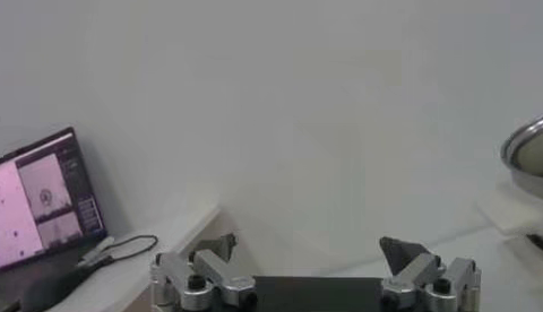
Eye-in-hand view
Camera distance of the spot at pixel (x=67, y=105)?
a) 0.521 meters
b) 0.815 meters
b)
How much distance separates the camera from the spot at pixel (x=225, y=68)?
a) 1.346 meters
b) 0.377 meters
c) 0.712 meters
c)
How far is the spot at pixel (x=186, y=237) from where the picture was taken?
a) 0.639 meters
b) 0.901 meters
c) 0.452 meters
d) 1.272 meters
a)
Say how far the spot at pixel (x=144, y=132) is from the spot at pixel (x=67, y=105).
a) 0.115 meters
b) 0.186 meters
b)
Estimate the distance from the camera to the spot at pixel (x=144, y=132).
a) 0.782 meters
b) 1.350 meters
a)
